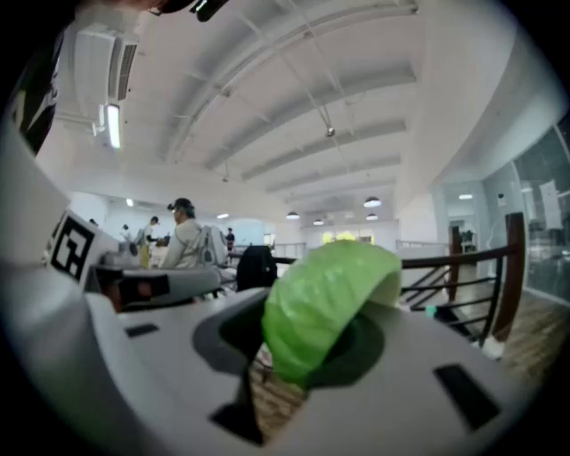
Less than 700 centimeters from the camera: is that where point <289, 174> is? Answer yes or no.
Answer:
yes
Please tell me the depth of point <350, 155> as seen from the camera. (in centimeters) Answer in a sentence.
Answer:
The range from the camera to point <350, 155> is 384.7 centimeters.
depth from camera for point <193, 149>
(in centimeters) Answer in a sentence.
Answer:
The range from the camera to point <193, 149> is 304.8 centimeters.
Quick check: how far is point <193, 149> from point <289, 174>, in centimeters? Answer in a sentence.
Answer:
The actual distance between point <193, 149> and point <289, 174> is close to 349.5 centimeters.
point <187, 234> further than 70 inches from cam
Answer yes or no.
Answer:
no
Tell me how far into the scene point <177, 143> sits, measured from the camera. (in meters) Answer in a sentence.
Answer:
Along the camera's viewing axis, point <177, 143> is 2.412 meters out.
